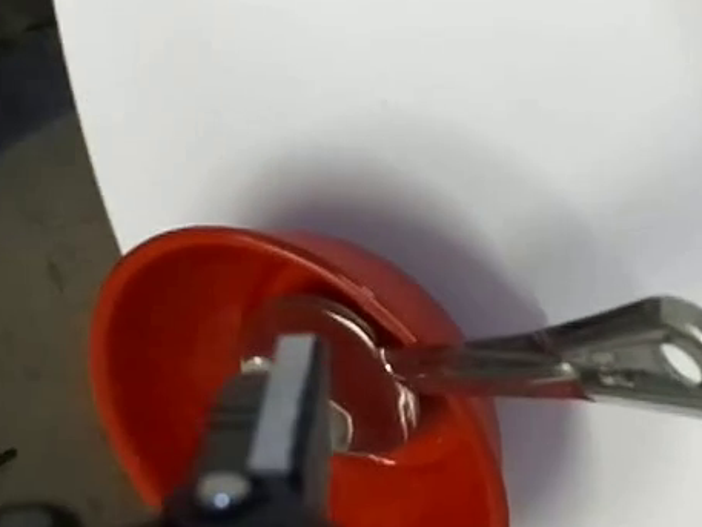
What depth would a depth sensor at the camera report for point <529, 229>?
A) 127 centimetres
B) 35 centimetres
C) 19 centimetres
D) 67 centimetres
B)
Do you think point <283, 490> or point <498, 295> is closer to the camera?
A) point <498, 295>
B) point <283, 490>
B)
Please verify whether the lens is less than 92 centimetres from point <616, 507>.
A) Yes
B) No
A)
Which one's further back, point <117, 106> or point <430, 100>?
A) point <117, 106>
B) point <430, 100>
A)
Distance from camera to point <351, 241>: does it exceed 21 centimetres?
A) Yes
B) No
A)
